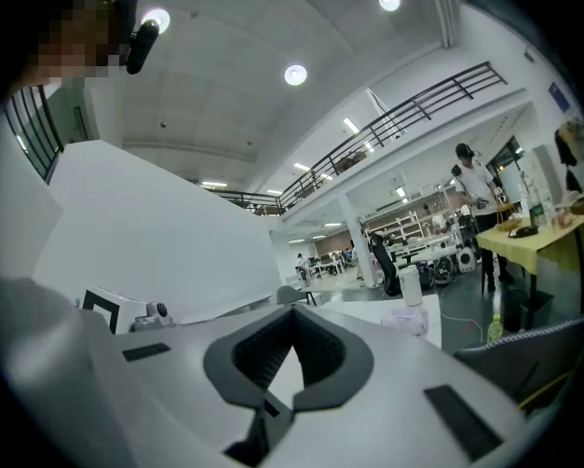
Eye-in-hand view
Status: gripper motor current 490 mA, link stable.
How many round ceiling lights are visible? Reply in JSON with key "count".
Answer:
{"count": 3}
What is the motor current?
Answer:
The gripper motor current is 490 mA.
Between pixel <341, 201> and pixel <412, 285>, which is at greater depth?
Answer:
That's pixel <341, 201>.
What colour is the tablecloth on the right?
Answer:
Yellow
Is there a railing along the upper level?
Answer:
Yes, there is.
Which is nearer in depth, pixel <194, 257> or the lidded cup located at <412, 286>?
Answer:
The lidded cup located at <412, 286> is closest.
